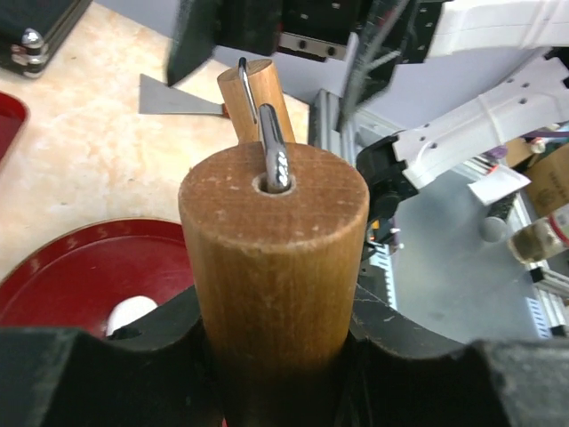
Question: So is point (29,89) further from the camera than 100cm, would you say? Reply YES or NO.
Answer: NO

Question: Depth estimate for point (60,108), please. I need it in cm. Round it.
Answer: 48cm

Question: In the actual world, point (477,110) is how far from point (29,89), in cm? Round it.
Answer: 54cm

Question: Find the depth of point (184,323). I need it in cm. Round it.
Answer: 8cm

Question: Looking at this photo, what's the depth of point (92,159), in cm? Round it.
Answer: 46cm

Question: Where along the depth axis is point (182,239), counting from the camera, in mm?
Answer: 456mm

